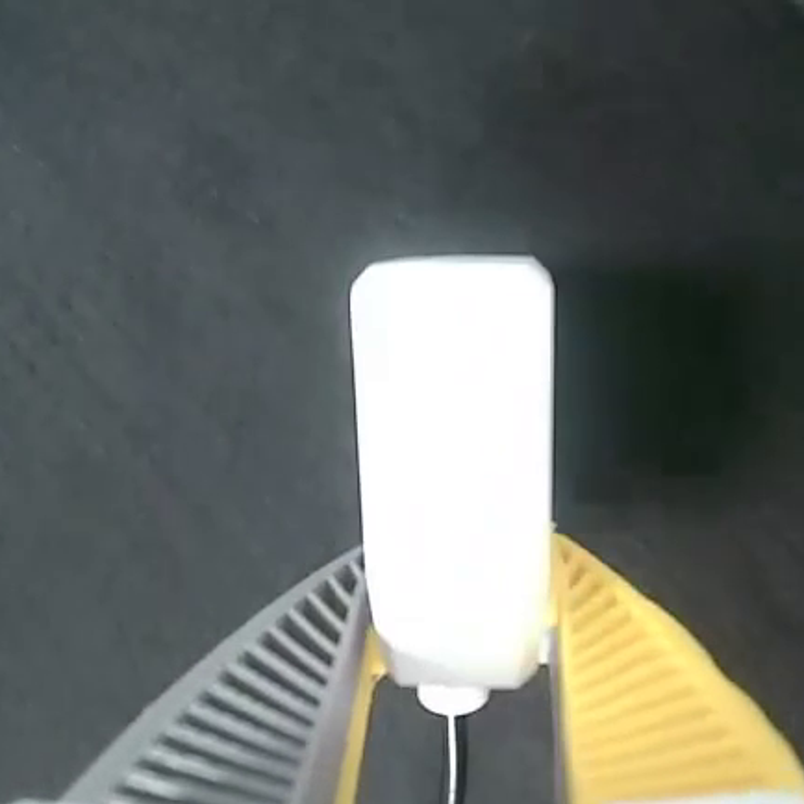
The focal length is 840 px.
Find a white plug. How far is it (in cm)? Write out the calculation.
Location: (451, 447)
Edges: (362, 485), (551, 485)
Size in the image = 551 − 362 = 189 px
Actual size ≈ 2.2 cm
Depth = focal length × actual size ÷ size in the image = 840 × 2.2 ÷ 189 = 9.8 cm
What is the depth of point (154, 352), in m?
0.141
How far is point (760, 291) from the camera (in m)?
0.122
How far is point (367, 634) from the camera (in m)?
0.109
